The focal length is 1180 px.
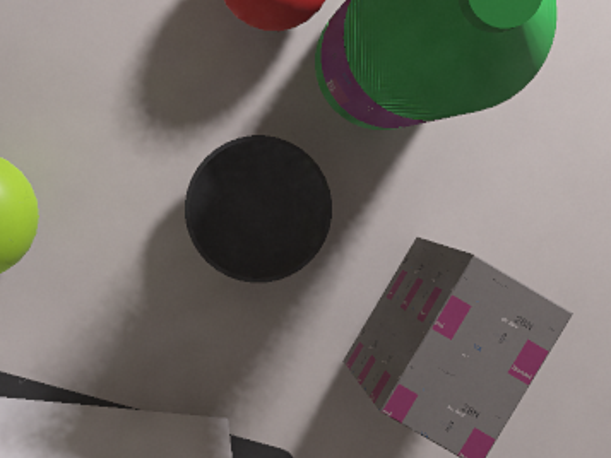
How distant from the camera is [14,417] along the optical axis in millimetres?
705

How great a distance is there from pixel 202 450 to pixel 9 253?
0.17 meters

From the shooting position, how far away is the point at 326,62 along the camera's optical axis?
2.312 ft

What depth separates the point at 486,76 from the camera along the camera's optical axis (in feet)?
1.70

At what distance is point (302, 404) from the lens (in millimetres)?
780

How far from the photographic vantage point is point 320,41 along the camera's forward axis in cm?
74.2

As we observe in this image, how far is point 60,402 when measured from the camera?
0.76 m

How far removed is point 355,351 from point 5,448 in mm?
238

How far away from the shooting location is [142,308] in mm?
767

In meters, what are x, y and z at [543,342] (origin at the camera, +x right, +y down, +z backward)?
(0.124, 0.060, -0.622)

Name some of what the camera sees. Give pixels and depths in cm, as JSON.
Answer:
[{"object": "bowl", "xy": [259, 209], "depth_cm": 76.7}, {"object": "bottle", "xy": [438, 28], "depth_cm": 49.8}]

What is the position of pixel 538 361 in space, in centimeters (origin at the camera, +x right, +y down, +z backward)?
(12.2, 7.0, -62.2)

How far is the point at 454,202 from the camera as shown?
2.566ft
